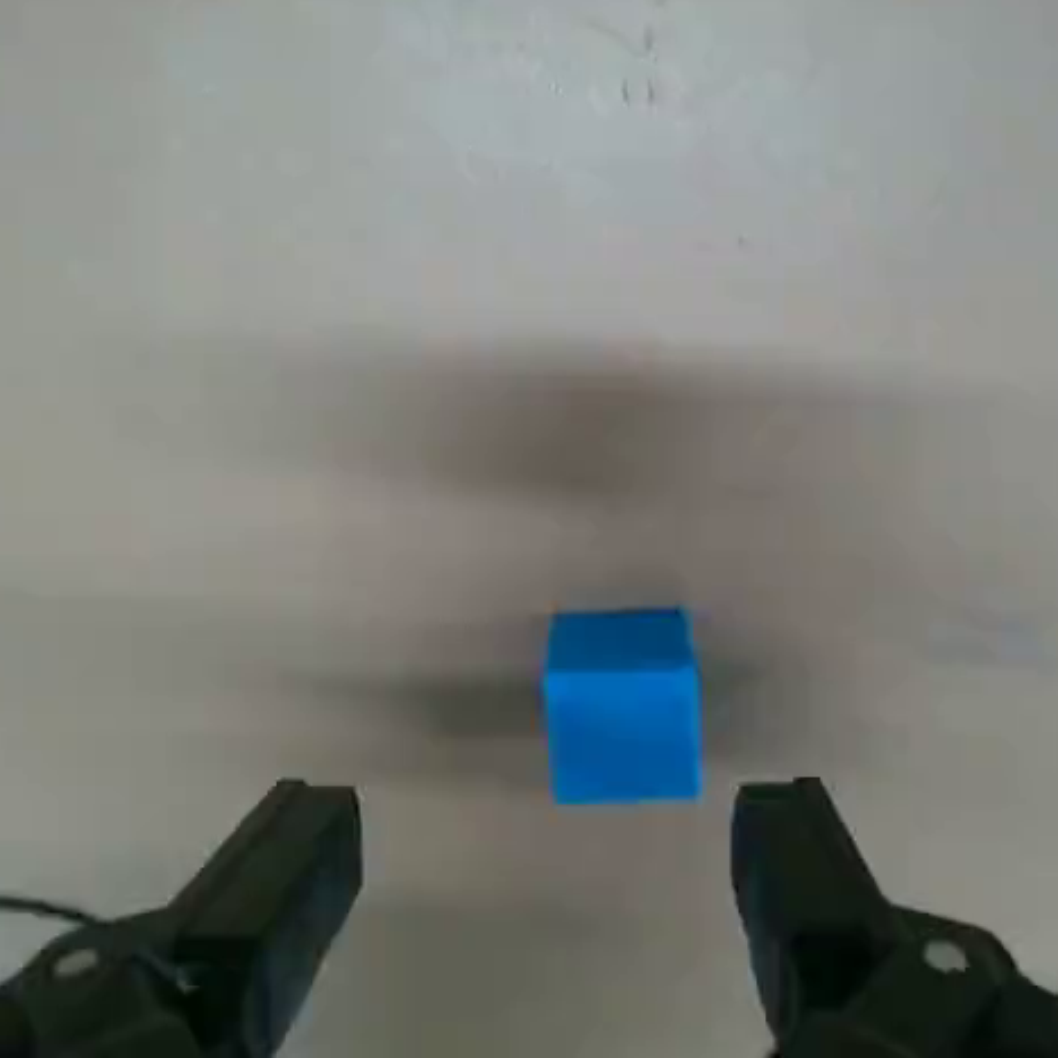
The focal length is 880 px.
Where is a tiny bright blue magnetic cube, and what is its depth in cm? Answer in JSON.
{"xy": [619, 678], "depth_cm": 19.5}
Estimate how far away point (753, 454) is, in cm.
21.6
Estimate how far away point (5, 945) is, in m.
0.258
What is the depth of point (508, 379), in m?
0.210
